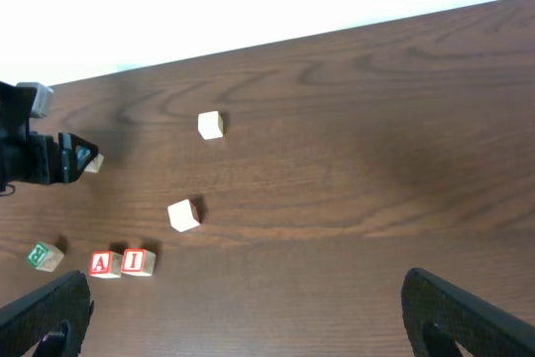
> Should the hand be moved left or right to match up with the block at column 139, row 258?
left
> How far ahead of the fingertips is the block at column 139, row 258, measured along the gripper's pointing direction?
about 10.3 in
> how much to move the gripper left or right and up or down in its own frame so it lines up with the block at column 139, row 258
left: 5.2 in and down: 7.8 in
